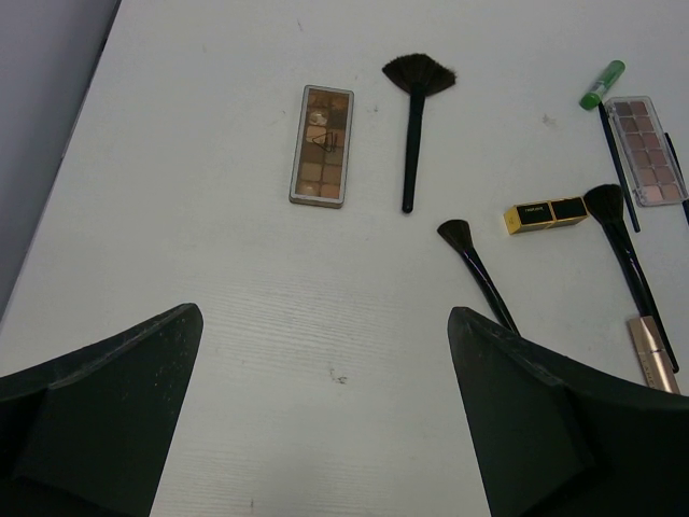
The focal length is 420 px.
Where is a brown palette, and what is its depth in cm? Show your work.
Position in the image: (319, 172)
Endpoints: (297, 143), (347, 150)
Apparent span = sqrt((347 - 297)^2 + (150 - 143)^2) = 50 px
True span: about 4.9 cm
Depth = focal length * true span / apparent span = 420 * 4.9 / 50 = 41.2 cm
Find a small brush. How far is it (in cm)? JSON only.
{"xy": [417, 74], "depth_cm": 44.5}
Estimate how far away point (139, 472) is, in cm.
10.5
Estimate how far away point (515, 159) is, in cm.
43.1
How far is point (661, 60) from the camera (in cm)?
48.5
